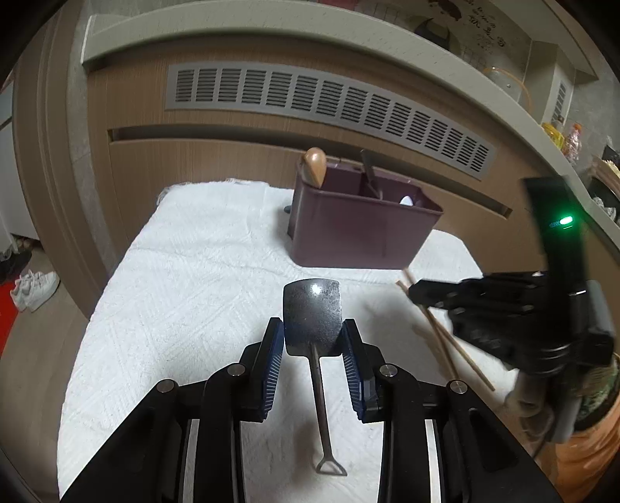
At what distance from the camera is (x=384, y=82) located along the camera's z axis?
10.70 inches

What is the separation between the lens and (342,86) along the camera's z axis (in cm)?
28.0

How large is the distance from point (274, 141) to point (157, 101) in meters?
0.224

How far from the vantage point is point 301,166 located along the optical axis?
0.855 ft

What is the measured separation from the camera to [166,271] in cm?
24.1

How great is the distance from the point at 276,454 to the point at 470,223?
1.791 ft

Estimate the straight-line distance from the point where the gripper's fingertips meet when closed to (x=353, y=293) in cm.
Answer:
16.3

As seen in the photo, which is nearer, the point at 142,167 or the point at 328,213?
the point at 328,213

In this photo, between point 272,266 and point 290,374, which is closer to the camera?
point 290,374

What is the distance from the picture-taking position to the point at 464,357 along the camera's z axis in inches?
9.51

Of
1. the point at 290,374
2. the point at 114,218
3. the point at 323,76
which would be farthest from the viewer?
the point at 114,218

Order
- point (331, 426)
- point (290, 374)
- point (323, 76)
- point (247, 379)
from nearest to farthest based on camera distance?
point (247, 379)
point (331, 426)
point (290, 374)
point (323, 76)

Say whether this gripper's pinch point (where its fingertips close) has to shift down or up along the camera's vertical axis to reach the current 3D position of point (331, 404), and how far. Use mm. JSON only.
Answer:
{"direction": "down", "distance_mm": 91}

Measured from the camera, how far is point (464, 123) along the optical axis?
303 mm

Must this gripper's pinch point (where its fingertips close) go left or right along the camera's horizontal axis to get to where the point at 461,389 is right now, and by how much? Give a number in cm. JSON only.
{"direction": "right", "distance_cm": 5.2}

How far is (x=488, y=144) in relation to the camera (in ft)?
1.058

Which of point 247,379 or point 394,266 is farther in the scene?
point 394,266

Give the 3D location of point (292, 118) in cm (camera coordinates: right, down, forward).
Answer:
(-2.8, -21.8, 31.6)

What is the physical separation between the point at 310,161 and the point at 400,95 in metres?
0.203

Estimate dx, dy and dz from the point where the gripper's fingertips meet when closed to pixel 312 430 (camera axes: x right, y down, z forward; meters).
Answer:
(0.001, 0.104, 0.031)

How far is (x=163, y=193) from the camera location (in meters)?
0.372

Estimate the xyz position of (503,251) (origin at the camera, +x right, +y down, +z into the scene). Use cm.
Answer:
(53.0, -2.9, 50.0)

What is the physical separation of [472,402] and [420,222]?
0.826 feet

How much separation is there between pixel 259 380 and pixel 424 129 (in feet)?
1.365

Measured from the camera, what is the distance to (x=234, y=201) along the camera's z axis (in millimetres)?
362

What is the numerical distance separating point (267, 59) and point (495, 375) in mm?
550

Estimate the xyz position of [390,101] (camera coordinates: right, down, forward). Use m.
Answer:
(0.122, -0.248, 0.294)
